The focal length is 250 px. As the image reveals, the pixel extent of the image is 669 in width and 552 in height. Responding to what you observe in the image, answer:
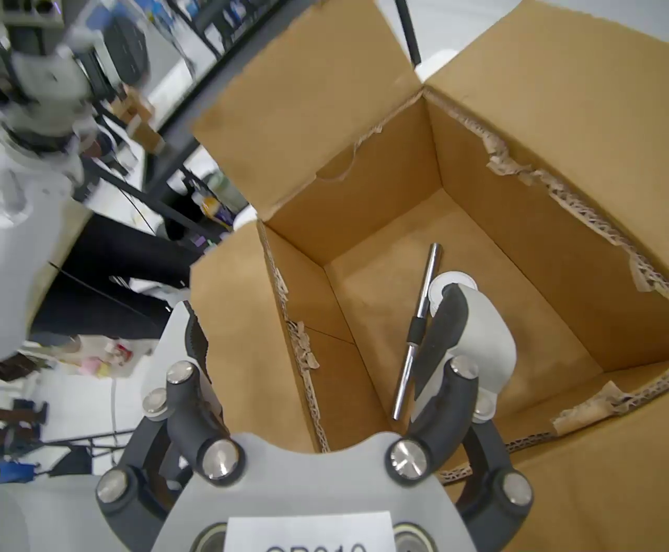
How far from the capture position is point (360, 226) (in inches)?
14.90

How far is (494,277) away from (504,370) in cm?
25.6

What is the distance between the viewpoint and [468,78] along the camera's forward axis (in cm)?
21.7

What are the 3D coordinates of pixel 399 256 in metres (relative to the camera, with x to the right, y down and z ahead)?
(0.102, -0.024, 0.361)

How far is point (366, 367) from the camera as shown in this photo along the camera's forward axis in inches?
12.97

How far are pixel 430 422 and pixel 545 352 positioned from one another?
0.267m

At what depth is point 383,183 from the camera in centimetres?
33.2

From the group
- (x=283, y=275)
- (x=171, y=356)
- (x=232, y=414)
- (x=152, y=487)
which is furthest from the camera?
(x=283, y=275)

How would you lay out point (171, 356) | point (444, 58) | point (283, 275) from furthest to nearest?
point (444, 58), point (283, 275), point (171, 356)

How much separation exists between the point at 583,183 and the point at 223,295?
32.2 cm

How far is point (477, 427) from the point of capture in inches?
3.09

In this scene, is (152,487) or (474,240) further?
(474,240)

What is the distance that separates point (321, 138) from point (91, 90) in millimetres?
225

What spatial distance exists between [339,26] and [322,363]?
337mm

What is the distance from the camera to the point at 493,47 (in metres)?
0.211

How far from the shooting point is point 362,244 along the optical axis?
0.398 metres

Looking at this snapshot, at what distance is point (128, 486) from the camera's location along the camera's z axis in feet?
0.196

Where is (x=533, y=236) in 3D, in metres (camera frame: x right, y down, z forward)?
(0.174, -0.032, 0.205)

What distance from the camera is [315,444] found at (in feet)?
0.589

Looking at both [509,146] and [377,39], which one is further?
[377,39]

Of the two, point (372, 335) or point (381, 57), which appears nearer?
point (381, 57)

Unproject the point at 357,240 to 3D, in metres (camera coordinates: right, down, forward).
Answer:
(0.046, -0.052, 0.397)

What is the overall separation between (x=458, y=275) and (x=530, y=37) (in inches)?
8.79
